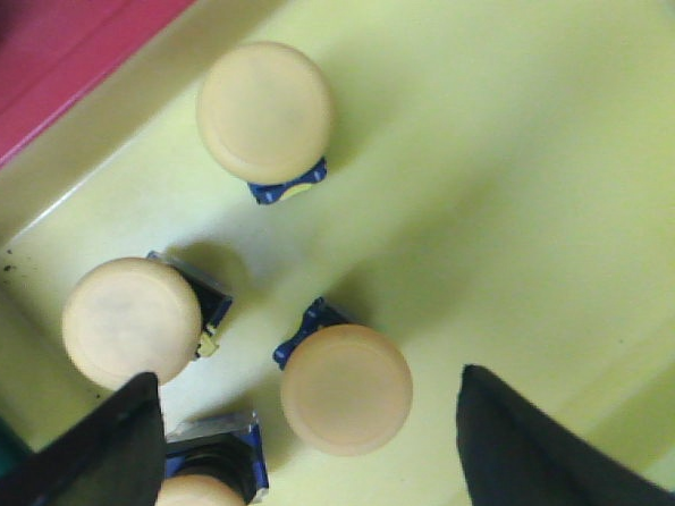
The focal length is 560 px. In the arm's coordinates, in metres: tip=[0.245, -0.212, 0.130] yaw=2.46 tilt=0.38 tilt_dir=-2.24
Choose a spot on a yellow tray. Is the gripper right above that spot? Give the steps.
Yellow tray: pixel (489, 218)
Where the gripper would land: (321, 372)
Error right in the picture ≈ 0.070 m
Error up in the picture ≈ 0.049 m
Picture right, in the arm's axes = (cos(yaw), sin(yaw)) = (cos(2.46), sin(2.46)) = (-0.777, 0.630)
Picture up, in the arm's axes = (-sin(yaw), cos(yaw)) = (-0.630, -0.777)
Move = error right × picture right + error up × picture up = 0.070 × (-0.777, 0.630) + 0.049 × (-0.630, -0.777) = (-0.085, 0.006) m
Target = tip + move = (0.245, -0.212) + (-0.085, 0.006) = (0.160, -0.206) m
Distance to move = √((-0.085)² + 0.006²) = 0.085 m
Lined up (within 0.02 m)? 0.085 ≥ 0.02, so no
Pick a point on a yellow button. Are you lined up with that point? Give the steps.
Yellow button: pixel (264, 99)
Where the gripper would land: (321, 372)
Error right in the picture ≈ -0.015 m
Error up in the picture ≈ 0.077 m
Picture right, in the arm's axes = (cos(yaw), sin(yaw)) = (cos(2.46), sin(2.46)) = (-0.777, 0.630)
Picture up, in the arm's axes = (-sin(yaw), cos(yaw)) = (-0.630, -0.777)
Move = error right × picture right + error up × picture up = -0.015 × (-0.777, 0.630) + 0.077 × (-0.630, -0.777) = (-0.037, -0.069) m
Target = tip + move = (0.245, -0.212) + (-0.037, -0.069) = (0.208, -0.281) m
Distance to move = √((-0.037)² + (-0.069)²) = 0.078 m
Lined up (within 0.02 m)? 0.078 ≥ 0.02, so no
